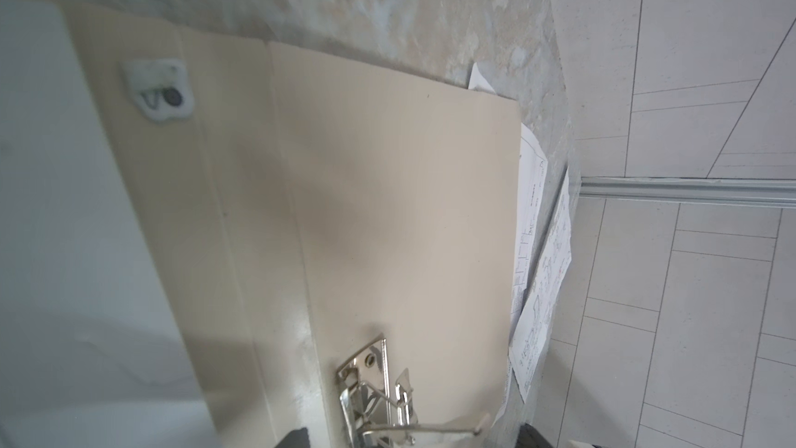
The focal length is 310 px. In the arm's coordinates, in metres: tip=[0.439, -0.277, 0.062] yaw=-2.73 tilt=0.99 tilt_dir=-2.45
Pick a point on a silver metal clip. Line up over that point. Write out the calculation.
Silver metal clip: at (387, 432)
Going straight down, the gripper lands at: (308, 389)
Offset right in the image ~ 0.031 m
Offset up in the image ~ -0.033 m
Image right, in the arm's axes = (cos(yaw), sin(yaw)) = (cos(-2.73), sin(-2.73)) = (-0.916, -0.400)
Image up, in the arm's axes = (-sin(yaw), cos(yaw)) = (0.400, -0.916)
Move = offset right * image right + offset up * image up = 0.031 * (-0.916, -0.400) + (-0.033) * (0.400, -0.916) = (-0.042, 0.018) m
Goal = tip + move = (0.439, -0.277) + (-0.042, 0.018) = (0.397, -0.259) m
Distance to move = sqrt((-0.042)**2 + 0.018**2) = 0.046 m
Lined up before the move (within 0.02 m)? 0.046 >= 0.02, so no
